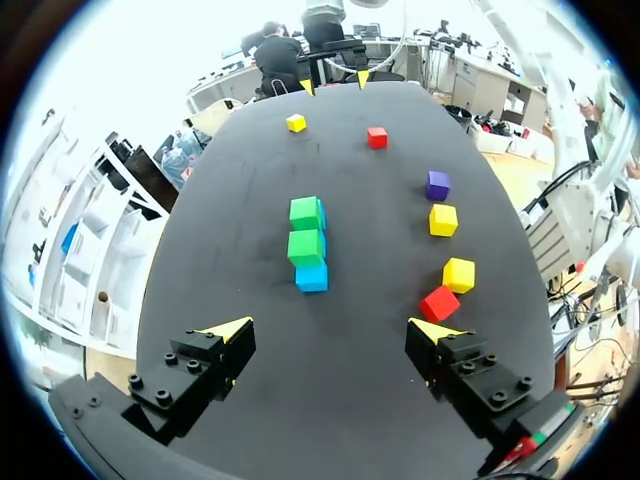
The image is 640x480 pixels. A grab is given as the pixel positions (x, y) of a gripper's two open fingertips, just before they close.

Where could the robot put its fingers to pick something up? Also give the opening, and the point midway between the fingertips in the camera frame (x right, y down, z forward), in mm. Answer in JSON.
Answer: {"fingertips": [[286, 265], [334, 262]], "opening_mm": 54, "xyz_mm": [-21, 22, 233]}

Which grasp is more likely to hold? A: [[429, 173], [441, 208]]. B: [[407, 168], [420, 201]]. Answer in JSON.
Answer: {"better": "A", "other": "slips"}

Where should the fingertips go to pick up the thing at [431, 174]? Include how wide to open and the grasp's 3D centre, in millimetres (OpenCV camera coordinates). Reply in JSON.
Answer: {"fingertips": [[418, 188], [451, 192]], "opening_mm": 54, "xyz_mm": [161, -82, 283]}

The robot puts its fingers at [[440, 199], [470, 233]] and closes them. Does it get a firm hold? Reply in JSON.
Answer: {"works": false, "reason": "slips"}

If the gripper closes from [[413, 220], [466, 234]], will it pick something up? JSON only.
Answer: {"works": true}

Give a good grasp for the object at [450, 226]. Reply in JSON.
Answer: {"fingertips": [[425, 207], [456, 243]]}

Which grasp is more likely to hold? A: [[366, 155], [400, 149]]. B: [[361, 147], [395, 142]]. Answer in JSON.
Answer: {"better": "B", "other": "misses"}

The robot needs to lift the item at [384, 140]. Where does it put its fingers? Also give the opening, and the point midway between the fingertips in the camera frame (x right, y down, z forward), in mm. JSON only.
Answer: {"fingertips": [[363, 143], [390, 140]], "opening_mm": 54, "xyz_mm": [91, -195, 358]}

